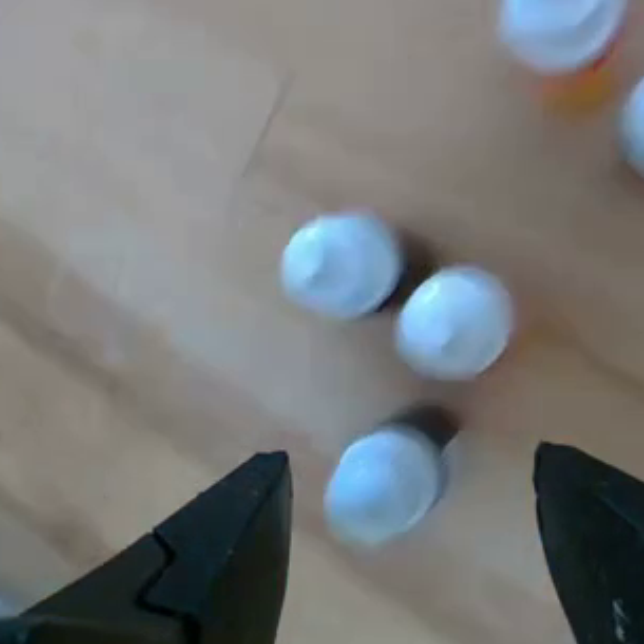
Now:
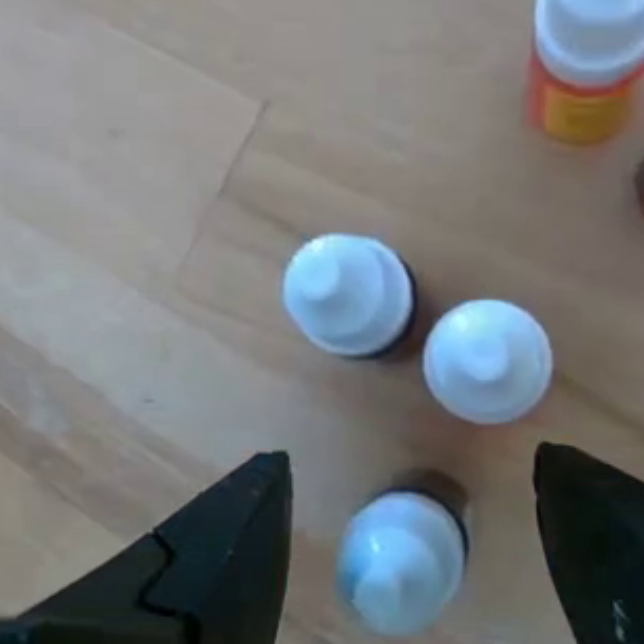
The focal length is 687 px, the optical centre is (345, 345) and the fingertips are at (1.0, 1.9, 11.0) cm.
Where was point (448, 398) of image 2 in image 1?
[414, 361]
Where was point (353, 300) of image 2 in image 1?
[337, 279]
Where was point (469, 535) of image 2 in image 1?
[452, 464]
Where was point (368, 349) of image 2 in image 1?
[355, 314]
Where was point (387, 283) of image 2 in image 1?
[367, 261]
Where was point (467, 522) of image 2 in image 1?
[450, 454]
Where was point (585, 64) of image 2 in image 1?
[548, 60]
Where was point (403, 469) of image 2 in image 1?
[401, 406]
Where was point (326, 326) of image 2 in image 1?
[317, 298]
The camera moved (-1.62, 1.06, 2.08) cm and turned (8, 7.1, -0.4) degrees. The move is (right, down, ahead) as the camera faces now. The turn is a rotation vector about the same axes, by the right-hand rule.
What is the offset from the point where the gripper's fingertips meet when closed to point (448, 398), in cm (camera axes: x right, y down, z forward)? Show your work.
Match in image 1: (414, 361)
Lens distortion: small
Without the rotation = (414, 361) rotated by (-8, -7.1, 0.4) degrees = (328, 458)
Parallax in x = 328 - 448 = -120 px
Pixels from centre = 328 - 345 = -17 px
Depth = (focal length · move right - pixels from centre · move ahead) / parallax = (687 · (-1.62) - (-17) · 2.08) / (-120) = (-1112.94 - (-35.36)) / (-120) = -1077.58 / (-120) = 9.0 cm
Right of the camera = (x - centre x) · depth / focal length = (448 - 345) · 9.0 / 687 = 1.3 cm
Down from the camera = (y - centre y) · depth / focal length = (398 - 345) · 9.0 / 687 = 0.7 cm
From the fingertips = (right, down, depth) - fingertips = (1.3, 0.7, 9.0) - (1.0, 1.9, 11.0) = (0.3, -1.2, -2.0) cm
Would closing now pinch that exact spot? no
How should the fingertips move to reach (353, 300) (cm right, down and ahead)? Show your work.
Match in image 1: (337, 279)
Lens distortion: small
Without the rotation = (337, 279) rotated by (-8, -7.1, 0.4) degrees = (251, 375)
Parallax in x = 251 - 353 = -102 px
Pixels from centre = 251 - 345 = -94 px
Depth = (focal length · move right - pixels from centre · move ahead) / parallax = (687 · (-1.62) - (-94) · 2.08) / (-102) = (-1112.94 - (-195.52)) / (-102) = -917.42 / (-102) = 9.0 cm
Right of the camera = (x - centre x) · depth / focal length = (353 - 345) · 9.0 / 687 = 0.1 cm
Down from the camera = (y - centre y) · depth / focal length = (300 - 345) · 9.0 / 687 = -0.6 cm
From the fingertips = (right, down, depth) - fingertips = (0.1, -0.6, 9.0) - (1.0, 1.9, 11.0) = (-0.9, -2.5, -2.0) cm
Would closing now pinch that exact spot? no
